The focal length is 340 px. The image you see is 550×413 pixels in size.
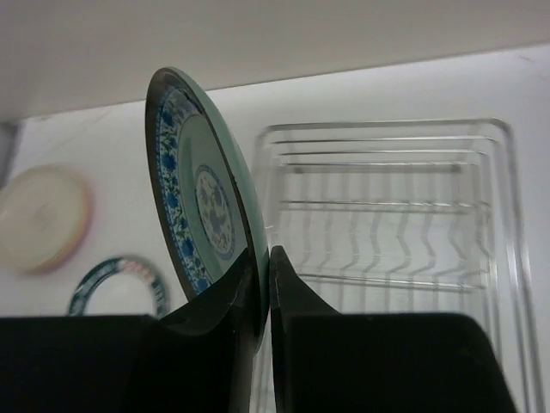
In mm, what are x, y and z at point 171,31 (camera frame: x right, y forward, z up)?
(-160, 512, 270)

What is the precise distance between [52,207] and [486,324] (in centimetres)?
72.1

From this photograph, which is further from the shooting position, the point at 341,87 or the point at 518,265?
the point at 341,87

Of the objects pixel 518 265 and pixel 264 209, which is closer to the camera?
pixel 518 265

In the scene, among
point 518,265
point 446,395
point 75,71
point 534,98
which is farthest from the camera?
point 75,71

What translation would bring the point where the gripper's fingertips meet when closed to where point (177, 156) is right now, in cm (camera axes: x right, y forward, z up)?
(-5.4, 5.4, 5.1)

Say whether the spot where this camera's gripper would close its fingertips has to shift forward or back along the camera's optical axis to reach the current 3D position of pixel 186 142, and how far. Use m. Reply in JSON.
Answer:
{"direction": "forward", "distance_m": 0.044}

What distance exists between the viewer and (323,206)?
20.48 inches

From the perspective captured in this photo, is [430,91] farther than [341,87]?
No

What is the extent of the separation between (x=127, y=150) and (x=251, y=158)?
25.4 centimetres

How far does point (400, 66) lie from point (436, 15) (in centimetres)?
9.8

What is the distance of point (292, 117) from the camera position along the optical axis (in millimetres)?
580

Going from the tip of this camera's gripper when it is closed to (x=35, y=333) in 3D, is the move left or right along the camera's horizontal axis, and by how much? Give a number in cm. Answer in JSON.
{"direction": "left", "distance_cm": 1.8}

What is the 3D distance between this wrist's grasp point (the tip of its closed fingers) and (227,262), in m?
0.055

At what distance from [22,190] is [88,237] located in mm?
172

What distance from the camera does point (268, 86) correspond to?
0.611 metres

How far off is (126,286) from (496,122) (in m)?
0.623

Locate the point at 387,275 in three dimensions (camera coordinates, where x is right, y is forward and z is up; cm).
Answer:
(15.3, 46.9, -9.2)

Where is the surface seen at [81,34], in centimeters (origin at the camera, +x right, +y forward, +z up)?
(-30.4, 52.3, 27.1)

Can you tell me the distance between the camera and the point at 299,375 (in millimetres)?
30

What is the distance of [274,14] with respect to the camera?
47.8cm

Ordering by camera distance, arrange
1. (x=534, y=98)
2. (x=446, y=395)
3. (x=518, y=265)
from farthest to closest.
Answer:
(x=534, y=98)
(x=518, y=265)
(x=446, y=395)

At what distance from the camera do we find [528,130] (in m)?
0.480

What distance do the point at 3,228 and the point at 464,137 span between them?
80.8cm

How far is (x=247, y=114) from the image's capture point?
604 millimetres

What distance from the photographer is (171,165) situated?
0.208 m

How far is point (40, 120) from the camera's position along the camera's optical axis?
0.731 m
